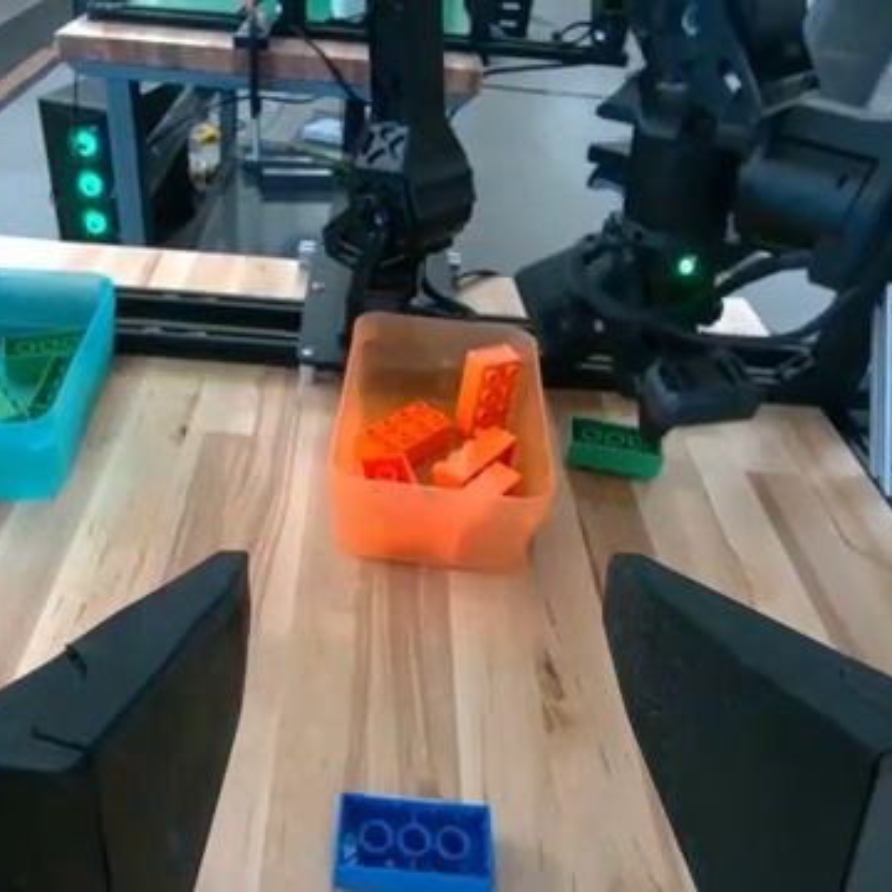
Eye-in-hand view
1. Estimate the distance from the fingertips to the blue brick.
26.5 centimetres.
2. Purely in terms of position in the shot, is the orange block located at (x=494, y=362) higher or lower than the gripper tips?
Higher.
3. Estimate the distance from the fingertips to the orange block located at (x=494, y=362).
44.1 centimetres.
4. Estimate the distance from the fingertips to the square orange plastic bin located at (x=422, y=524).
34.4 centimetres.
